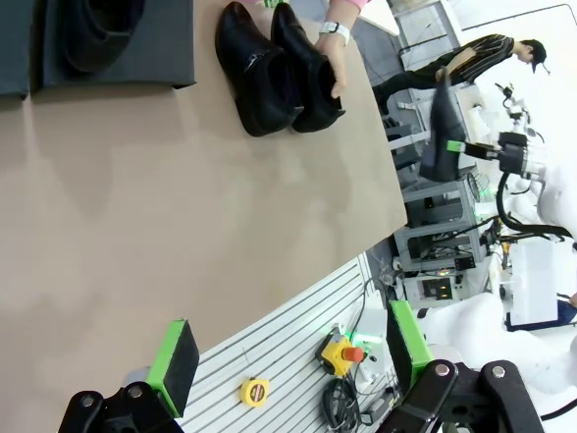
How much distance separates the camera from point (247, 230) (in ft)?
1.874

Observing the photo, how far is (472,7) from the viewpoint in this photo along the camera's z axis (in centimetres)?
357.1

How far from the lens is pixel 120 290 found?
400 millimetres

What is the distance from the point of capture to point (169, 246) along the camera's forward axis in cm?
46.2

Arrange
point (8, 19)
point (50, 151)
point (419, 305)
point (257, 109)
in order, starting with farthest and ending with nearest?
point (419, 305) → point (257, 109) → point (50, 151) → point (8, 19)

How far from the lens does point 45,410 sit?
29.4cm

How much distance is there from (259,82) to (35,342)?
48.2 centimetres

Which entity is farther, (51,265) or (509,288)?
(509,288)

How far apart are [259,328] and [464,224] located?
7.016 feet

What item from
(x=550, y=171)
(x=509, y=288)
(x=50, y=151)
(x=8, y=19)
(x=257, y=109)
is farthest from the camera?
(x=509, y=288)

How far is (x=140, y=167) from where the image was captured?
447 millimetres

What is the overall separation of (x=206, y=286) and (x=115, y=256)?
142 millimetres

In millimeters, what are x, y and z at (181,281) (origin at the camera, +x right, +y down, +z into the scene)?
(-146, 88, 466)

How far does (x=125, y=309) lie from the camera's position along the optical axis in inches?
15.75

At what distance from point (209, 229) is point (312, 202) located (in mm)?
253

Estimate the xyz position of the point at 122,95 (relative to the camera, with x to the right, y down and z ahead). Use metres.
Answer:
(-0.228, -0.167, 0.436)

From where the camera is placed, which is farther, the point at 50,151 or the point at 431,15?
the point at 431,15

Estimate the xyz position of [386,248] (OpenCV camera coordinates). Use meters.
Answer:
(0.780, 0.258, 2.775)

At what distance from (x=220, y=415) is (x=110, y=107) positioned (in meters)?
0.579

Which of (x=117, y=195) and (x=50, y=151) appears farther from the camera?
(x=117, y=195)

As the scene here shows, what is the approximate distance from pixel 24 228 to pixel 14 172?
0.066 m

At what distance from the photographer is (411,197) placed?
259.5 cm

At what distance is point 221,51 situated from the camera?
57.2cm
